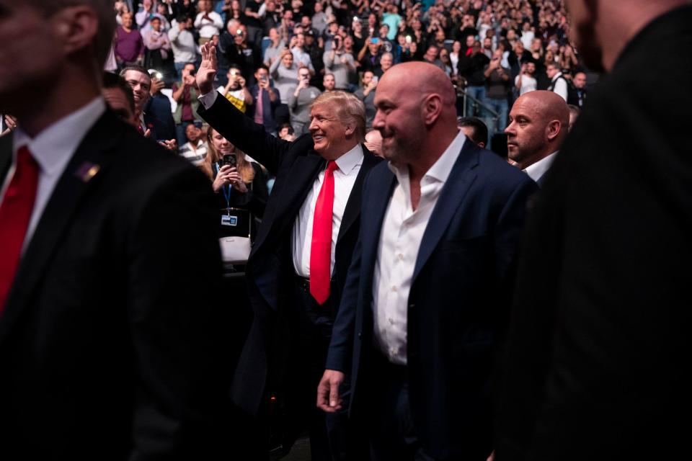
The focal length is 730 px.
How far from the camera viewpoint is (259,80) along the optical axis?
12062 mm

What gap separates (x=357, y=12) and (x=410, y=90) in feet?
54.2

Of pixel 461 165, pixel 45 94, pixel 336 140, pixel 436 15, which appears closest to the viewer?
pixel 45 94

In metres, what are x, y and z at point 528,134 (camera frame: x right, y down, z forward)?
(1.08, -0.57, 4.32)

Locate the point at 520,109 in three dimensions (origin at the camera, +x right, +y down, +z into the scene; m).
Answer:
(1.03, -0.71, 4.32)

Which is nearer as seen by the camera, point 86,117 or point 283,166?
point 86,117

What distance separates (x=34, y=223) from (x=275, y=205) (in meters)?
2.76

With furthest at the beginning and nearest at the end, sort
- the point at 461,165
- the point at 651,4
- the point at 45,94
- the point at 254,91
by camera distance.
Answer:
1. the point at 254,91
2. the point at 461,165
3. the point at 45,94
4. the point at 651,4

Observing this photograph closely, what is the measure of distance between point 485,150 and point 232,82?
8.23m

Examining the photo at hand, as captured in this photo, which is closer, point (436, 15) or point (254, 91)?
point (254, 91)

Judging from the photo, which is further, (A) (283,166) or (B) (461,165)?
(A) (283,166)

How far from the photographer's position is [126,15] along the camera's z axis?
40.5 ft

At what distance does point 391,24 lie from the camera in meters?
17.4

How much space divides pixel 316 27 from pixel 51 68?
15587mm

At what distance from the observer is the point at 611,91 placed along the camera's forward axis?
113 centimetres

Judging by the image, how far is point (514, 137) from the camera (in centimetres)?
434

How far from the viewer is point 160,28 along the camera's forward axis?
13125 mm

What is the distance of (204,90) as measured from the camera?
411cm

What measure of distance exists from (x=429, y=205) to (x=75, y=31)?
4.85 feet

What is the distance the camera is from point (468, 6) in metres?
19.0

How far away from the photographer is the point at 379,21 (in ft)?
57.6

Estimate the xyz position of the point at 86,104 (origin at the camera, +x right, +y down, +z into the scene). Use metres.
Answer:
(-0.53, -0.26, 1.49)

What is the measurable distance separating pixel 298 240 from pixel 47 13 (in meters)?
2.77
